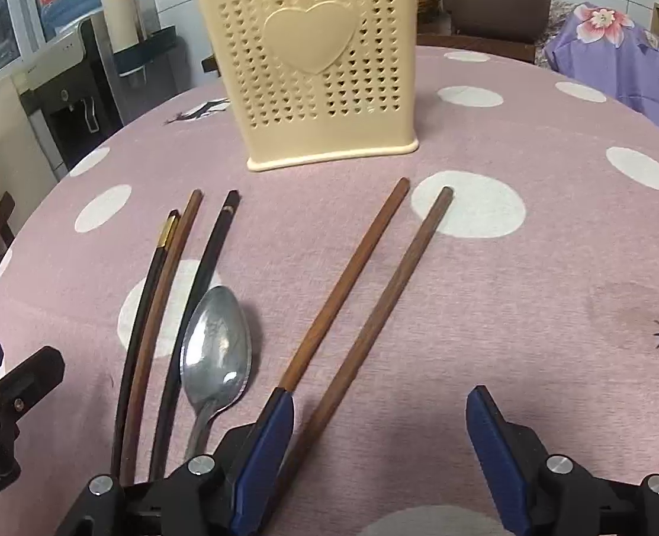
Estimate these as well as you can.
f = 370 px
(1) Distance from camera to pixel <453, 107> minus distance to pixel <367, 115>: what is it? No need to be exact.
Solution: 8cm behind.
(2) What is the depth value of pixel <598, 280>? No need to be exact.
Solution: Somewhere near 15cm.
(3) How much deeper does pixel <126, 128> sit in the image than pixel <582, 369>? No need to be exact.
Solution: That's about 36cm.
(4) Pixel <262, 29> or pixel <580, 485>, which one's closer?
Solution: Pixel <580, 485> is in front.
